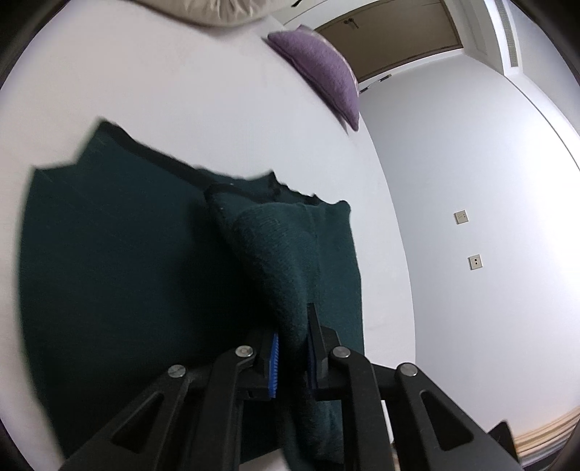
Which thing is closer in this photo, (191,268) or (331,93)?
(191,268)

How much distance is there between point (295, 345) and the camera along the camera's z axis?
0.316ft

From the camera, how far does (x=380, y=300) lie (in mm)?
473

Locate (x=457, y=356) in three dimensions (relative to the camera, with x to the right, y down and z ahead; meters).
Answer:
(1.058, 0.659, 0.989)

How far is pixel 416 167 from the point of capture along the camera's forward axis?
1.462 meters

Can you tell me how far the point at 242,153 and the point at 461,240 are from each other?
4.892ft

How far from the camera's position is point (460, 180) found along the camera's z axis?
119.8 cm

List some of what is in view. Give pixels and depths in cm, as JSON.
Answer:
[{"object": "dark green knitted sweater", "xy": [109, 272], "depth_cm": 9.9}]

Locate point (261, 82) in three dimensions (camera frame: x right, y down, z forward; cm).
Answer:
(-5.2, -31.2, 32.2)

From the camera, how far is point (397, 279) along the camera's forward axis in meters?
0.613

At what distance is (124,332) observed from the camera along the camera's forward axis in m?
0.097

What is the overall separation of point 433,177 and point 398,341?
4.596 feet

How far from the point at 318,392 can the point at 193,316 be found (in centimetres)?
10.2

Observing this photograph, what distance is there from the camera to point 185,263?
14.1cm

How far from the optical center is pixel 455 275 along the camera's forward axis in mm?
1137

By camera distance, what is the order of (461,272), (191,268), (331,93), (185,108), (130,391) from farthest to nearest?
1. (461,272)
2. (331,93)
3. (185,108)
4. (191,268)
5. (130,391)

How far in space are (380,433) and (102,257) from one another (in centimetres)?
15.2

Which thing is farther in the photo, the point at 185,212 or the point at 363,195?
the point at 363,195
